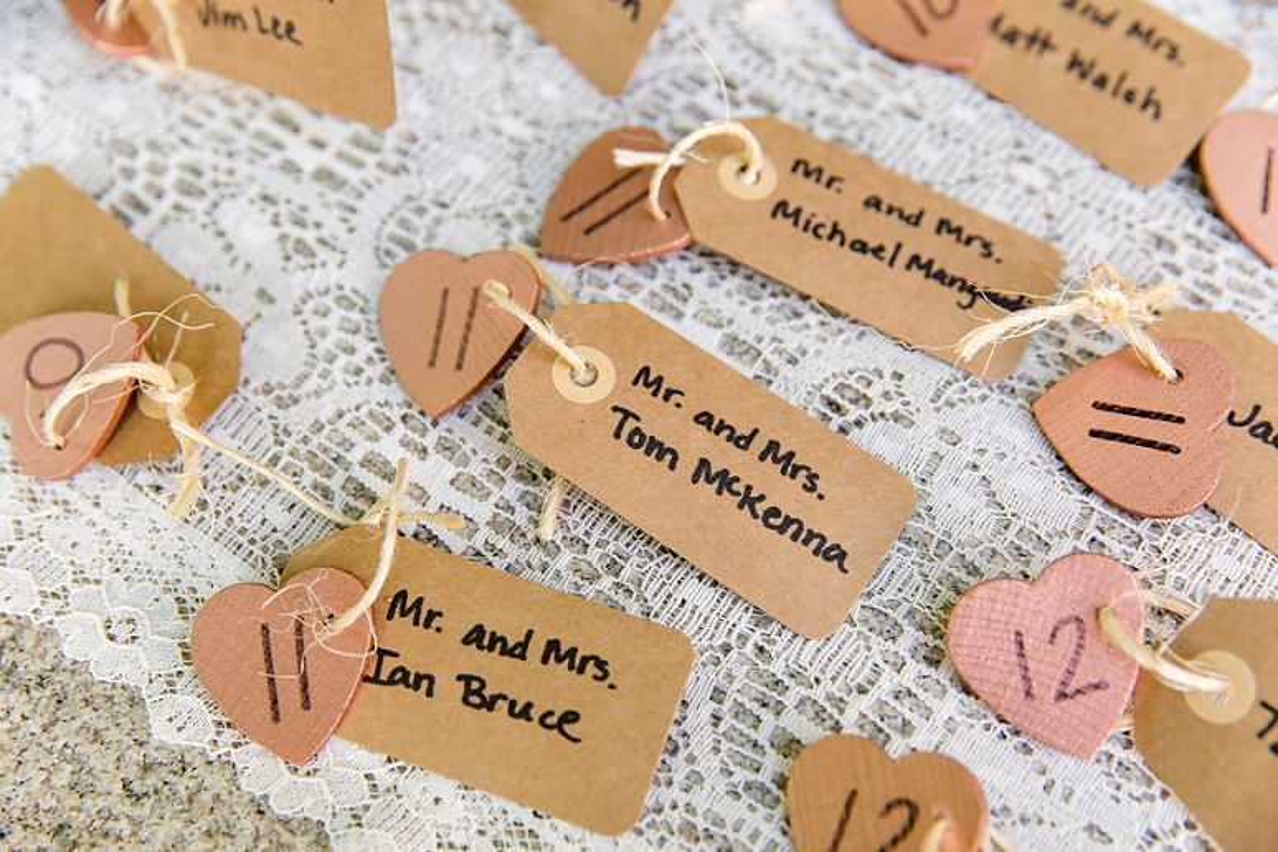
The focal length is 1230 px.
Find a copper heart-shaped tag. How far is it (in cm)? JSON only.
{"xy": [1050, 649], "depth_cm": 21.9}
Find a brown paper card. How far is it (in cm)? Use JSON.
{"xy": [714, 466], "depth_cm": 23.1}
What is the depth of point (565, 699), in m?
0.219
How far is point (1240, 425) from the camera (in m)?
0.235
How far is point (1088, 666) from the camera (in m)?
0.218
